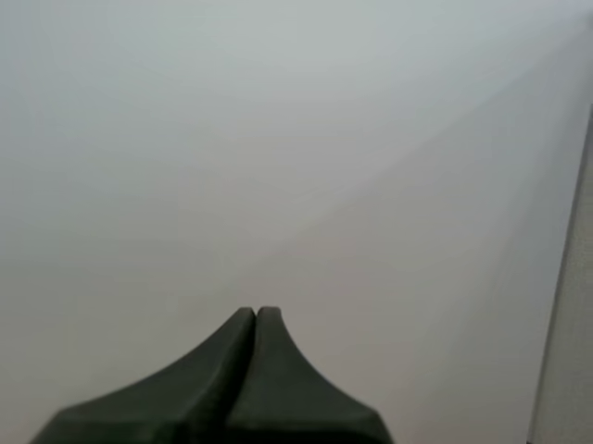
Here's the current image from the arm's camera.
So which is further, the surface at (497, 363) or the surface at (155, 54)?
A: the surface at (155, 54)
B: the surface at (497, 363)
Answer: B: the surface at (497, 363)
What's the distance from my viewpoint to the surface at (492, 167)?
A: 18 inches
B: 83 inches
C: 9 inches
D: 39 inches
Answer: A: 18 inches
Quick check: how far is the surface at (268, 107) from the surface at (490, 64)?
A: 3 inches
B: 7 inches
C: 5 inches
D: 11 inches
Answer: D: 11 inches
The surface at (155, 54) is how far from the surface at (425, 249)?
A: 8 inches
B: 16 inches
Answer: B: 16 inches
Work out how far the surface at (490, 64) is from the camera's viewpoint.
A: 7 inches
B: 18 inches
C: 11 inches
Answer: B: 18 inches
Work out how far the surface at (425, 249) is from the camera's viewpoint.
A: 35 inches
B: 5 inches
C: 10 inches
D: 18 inches
Answer: D: 18 inches
Find out if the surface at (268, 107) is farther than 40 inches from the camera
A: Yes
B: No
Answer: B: No
Quick one: depth of the surface at (313, 201)?
A: 17 inches
B: 12 inches
Answer: A: 17 inches
